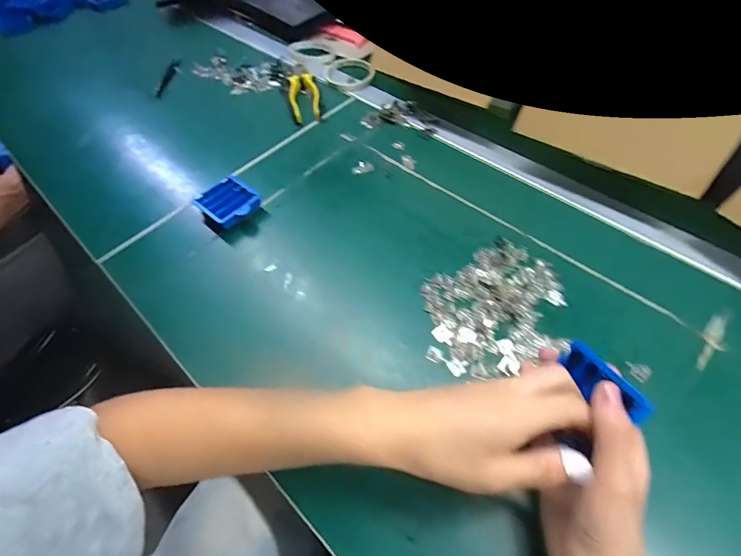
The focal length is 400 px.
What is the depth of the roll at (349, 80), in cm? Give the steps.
Edges: (324, 70), (375, 74)
True size across the view ~ 8.8 cm
Apparent size = sqrt((375 - 324)**2 + (74 - 70)**2) = 51 px
Depth = focal length * true size / apparent size = 400 * 8.8 / 51 = 69.0 cm
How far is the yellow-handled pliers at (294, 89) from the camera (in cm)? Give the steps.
Edges: (301, 65), (315, 119)
True size across the view ~ 9.2 cm
Apparent size = sqrt((315 - 301)**2 + (119 - 65)**2) = 56 px
Depth = focal length * true size / apparent size = 400 * 9.2 / 56 = 65.7 cm
